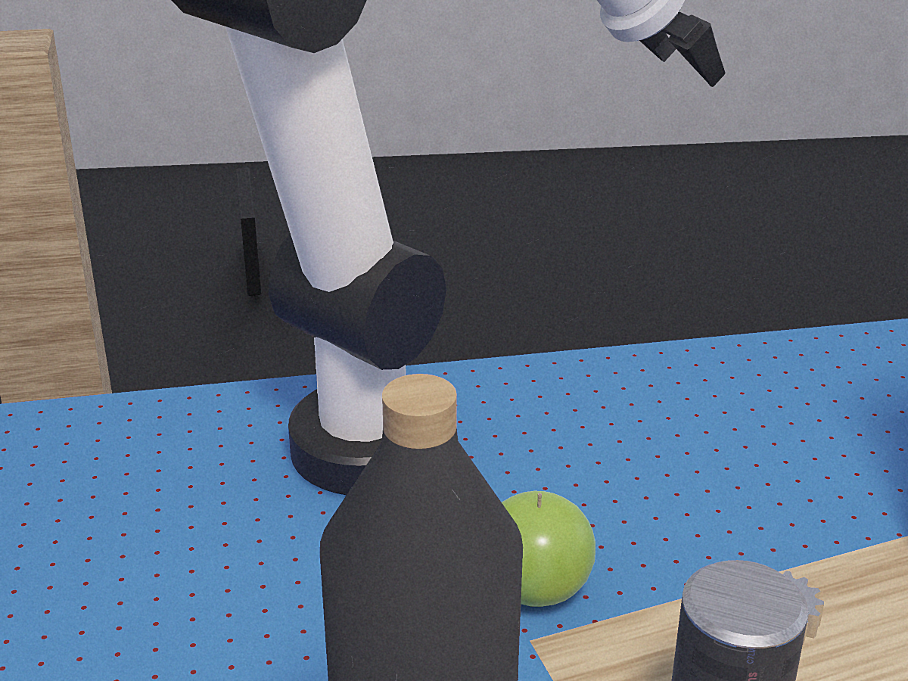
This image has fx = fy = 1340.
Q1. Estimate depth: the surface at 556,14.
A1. It's 351.2 centimetres away.

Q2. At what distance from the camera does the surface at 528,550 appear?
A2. Approximately 83.7 centimetres.

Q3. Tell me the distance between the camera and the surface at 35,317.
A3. Estimated at 179.8 centimetres.

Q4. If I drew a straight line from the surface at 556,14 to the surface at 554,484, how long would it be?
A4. They're about 270.9 centimetres apart.

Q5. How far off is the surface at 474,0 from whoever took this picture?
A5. I'd estimate 346.8 centimetres.

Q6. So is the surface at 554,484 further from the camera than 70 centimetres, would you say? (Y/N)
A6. Y

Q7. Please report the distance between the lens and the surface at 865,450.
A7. It's about 102.3 centimetres away.

